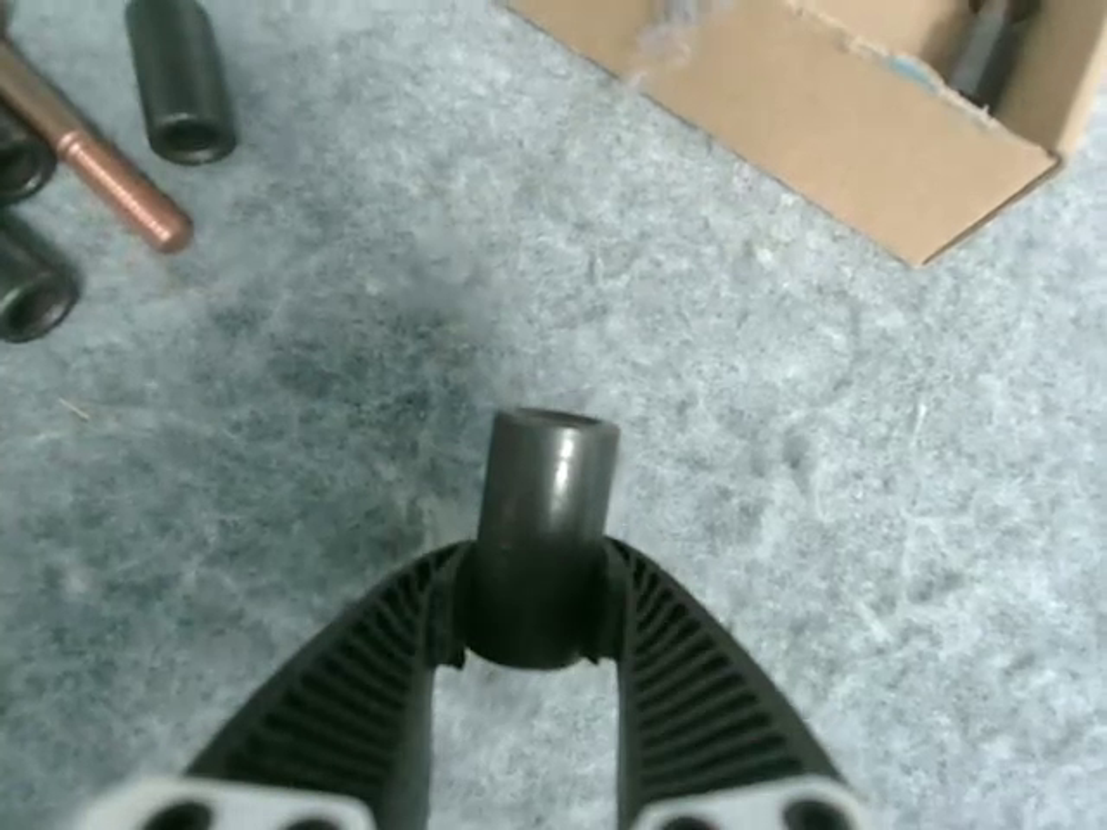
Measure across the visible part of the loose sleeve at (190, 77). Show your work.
True size ~ 1.8 cm
Edge pixels: (139, 87), (224, 71)
Size in pixels = sqrt((224 - 139)**2 + (87 - 71)**2) = 86 px
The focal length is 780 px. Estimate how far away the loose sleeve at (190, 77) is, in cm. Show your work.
Distance from the camera = focal length * true size / size in pixels = 780 * 1.8 / 86 = 16.3 cm
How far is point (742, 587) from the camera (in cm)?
17.5
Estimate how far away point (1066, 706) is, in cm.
18.4
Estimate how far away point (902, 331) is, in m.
0.20
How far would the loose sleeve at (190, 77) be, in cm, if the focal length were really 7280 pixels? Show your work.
Distance from the camera = focal length * true size / size in pixels = 7280 * 1.8 / 86 = 152.4 cm
